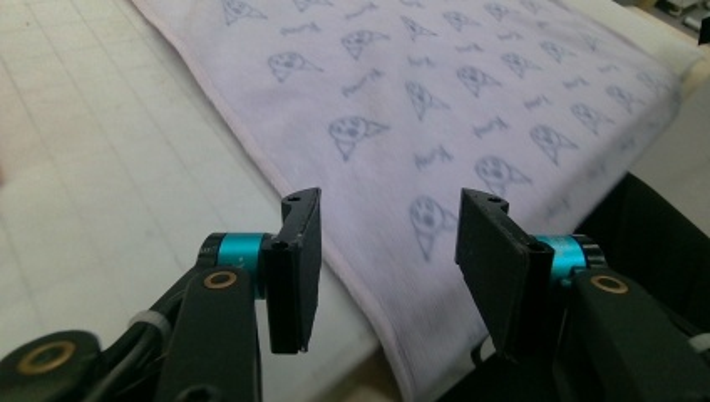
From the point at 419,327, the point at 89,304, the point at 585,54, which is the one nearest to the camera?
the point at 89,304

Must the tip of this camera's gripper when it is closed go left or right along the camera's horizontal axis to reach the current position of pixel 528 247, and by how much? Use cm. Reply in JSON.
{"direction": "right", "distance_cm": 2.4}

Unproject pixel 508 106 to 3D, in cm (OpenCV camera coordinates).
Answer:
(9.6, -5.8, 22.4)

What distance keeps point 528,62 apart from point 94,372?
30.0 centimetres

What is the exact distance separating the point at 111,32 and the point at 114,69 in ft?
0.106

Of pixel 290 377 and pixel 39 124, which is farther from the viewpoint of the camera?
pixel 39 124

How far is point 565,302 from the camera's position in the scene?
7.2cm

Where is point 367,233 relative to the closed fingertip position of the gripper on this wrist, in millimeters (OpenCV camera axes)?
(-5, 7, 35)

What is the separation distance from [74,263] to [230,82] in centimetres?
10.9

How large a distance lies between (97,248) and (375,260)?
0.097 metres

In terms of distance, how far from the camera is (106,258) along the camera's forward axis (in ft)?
0.392

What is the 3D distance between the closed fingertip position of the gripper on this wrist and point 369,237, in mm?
35

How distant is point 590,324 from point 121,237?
0.137m

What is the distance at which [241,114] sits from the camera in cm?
17.3

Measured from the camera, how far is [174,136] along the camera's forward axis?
157mm

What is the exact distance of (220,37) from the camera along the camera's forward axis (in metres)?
0.206

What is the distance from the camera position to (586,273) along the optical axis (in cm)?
6.9

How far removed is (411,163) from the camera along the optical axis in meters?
0.175

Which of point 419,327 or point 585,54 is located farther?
point 585,54

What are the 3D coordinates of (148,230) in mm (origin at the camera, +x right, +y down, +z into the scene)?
(-73, 11, 129)

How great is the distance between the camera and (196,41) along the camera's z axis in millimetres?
200

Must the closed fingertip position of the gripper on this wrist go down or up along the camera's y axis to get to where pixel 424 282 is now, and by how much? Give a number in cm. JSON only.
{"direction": "down", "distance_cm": 2.5}

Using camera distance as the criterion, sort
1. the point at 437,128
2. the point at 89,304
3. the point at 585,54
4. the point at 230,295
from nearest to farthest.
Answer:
the point at 230,295
the point at 89,304
the point at 437,128
the point at 585,54

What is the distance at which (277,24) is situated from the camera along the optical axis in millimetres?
227

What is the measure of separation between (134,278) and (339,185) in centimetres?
8.3

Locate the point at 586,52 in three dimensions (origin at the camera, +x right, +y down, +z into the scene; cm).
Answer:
(19.6, -12.4, 30.3)

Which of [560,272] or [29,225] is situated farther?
[29,225]
